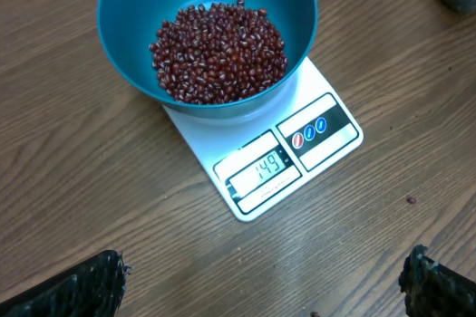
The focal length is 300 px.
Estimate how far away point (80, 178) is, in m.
0.290
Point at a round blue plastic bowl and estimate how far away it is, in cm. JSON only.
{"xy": [131, 18], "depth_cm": 24.8}
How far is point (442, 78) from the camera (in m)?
0.334
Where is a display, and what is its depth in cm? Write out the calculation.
Pixel: (267, 167)
Edge pixels: (235, 188), (280, 158)
Apparent span = √((280 - 235)² + (188 - 158)²) = 54 px
True span ≈ 5.2 cm
Depth = focal length · true span / apparent span = 300 · 5.2 / 54 = 28.9 cm
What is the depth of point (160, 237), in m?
0.279
